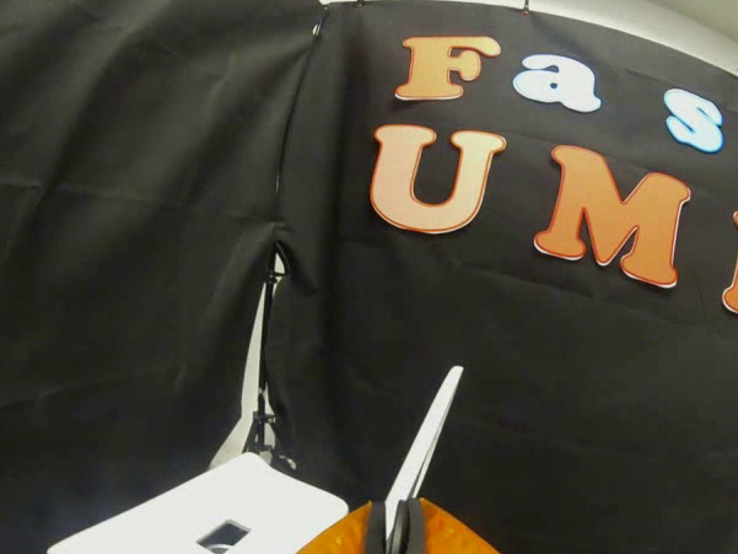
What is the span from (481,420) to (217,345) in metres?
0.87

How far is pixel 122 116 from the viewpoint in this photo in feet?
2.14

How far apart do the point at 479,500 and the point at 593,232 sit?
3.249ft

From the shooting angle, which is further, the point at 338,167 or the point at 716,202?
the point at 338,167

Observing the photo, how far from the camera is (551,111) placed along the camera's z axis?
95.2 centimetres

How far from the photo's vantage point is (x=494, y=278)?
104.7 centimetres

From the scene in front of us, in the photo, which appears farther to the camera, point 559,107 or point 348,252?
point 348,252

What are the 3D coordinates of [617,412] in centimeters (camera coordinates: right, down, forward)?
(67.5, 39.6, 85.9)

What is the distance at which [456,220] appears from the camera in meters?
1.10

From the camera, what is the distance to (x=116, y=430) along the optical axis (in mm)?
809

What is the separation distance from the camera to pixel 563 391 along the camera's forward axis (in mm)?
940

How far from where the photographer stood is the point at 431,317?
44.53 inches

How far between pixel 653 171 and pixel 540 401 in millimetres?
808

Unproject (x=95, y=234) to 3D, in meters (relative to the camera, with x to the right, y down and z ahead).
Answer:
(-0.581, -0.132, 0.689)

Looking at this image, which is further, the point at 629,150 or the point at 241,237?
the point at 241,237

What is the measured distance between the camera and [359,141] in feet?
4.13

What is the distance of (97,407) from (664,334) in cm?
146.2

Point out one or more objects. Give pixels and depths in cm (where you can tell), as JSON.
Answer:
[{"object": "lid", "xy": [427, 442]}, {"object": "dark square button", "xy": [224, 536], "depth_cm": 36.4}]
